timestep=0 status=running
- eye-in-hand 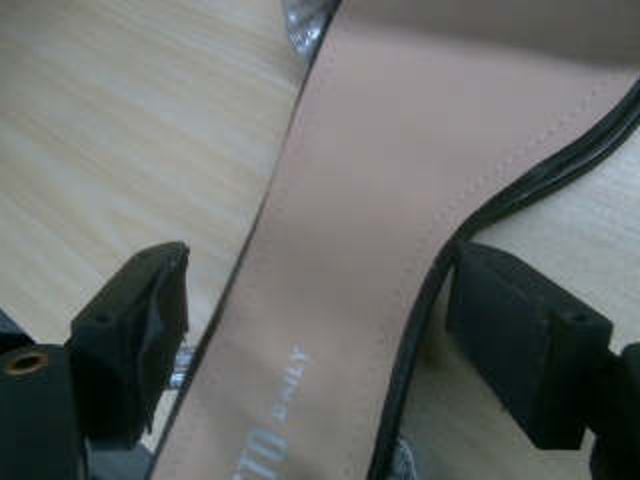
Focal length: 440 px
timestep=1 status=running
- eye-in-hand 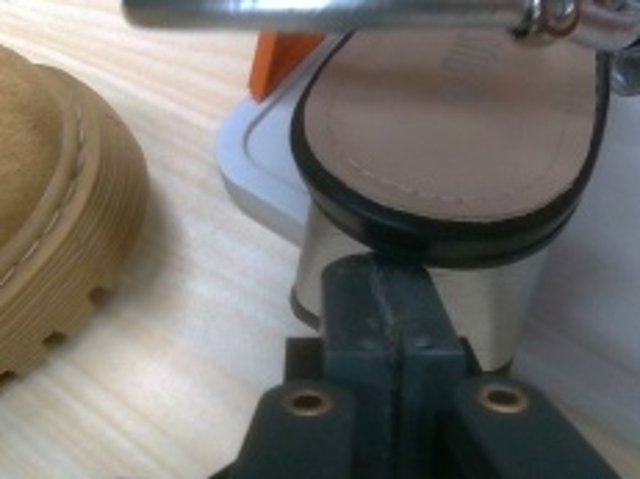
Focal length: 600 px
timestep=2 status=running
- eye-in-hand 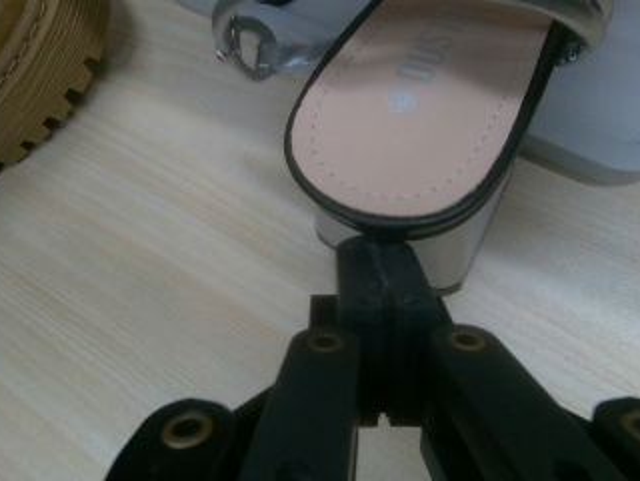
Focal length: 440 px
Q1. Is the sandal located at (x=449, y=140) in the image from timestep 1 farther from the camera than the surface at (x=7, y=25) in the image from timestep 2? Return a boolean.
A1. false

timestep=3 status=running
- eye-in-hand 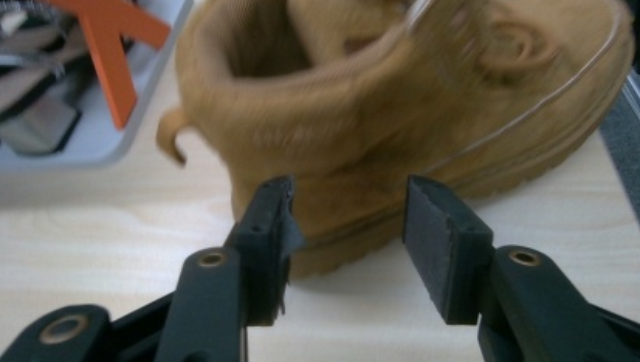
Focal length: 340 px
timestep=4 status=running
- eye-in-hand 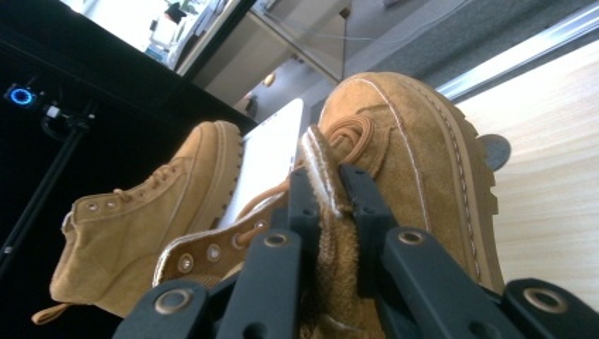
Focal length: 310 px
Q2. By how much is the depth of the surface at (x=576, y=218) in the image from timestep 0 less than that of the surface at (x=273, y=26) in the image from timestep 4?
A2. 1427 mm

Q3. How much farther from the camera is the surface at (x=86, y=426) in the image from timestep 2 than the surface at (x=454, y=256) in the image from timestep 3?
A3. 99 mm

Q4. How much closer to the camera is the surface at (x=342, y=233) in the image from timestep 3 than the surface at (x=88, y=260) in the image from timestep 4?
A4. 108 mm

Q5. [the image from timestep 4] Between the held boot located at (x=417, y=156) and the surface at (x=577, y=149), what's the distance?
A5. 240 mm

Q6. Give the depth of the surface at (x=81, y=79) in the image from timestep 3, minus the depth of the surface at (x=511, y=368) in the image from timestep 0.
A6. 276 mm

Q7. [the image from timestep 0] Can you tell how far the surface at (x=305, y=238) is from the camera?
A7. 121 mm

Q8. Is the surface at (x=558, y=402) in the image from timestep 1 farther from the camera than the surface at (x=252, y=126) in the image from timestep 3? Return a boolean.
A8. true

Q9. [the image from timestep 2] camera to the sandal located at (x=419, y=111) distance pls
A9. 100 mm

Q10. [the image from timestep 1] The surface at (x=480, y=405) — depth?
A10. 69 mm

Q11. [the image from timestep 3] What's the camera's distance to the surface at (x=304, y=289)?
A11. 194 mm

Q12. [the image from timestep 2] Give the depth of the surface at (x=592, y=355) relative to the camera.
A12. 139 mm

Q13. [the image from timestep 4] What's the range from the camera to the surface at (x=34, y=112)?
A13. 1057 mm

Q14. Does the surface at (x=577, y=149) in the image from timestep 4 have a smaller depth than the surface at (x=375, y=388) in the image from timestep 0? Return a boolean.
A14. false

